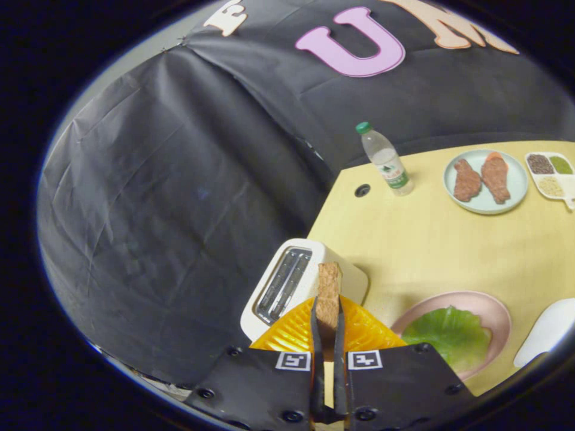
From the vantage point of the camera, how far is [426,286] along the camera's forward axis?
0.25 meters

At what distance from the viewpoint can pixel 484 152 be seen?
0.842ft

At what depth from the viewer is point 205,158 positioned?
0.62 m

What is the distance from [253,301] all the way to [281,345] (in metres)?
0.24

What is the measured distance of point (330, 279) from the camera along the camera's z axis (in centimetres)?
13.4

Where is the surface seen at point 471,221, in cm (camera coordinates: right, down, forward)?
(33.5, 0.8, 24.6)

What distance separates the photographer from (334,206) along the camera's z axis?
61.0 centimetres

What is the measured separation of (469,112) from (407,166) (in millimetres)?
295

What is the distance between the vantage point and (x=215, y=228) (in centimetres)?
64.6

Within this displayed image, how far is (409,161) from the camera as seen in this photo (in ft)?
1.57

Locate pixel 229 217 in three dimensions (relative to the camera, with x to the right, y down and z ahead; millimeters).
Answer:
(-205, 7, 665)

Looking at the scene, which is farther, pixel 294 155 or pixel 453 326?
pixel 294 155

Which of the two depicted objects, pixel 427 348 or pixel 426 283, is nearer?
pixel 427 348

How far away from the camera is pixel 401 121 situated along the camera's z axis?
0.47 metres

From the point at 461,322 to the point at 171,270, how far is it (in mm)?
772

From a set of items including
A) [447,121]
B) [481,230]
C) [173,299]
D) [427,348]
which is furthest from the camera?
[173,299]

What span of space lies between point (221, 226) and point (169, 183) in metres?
0.26
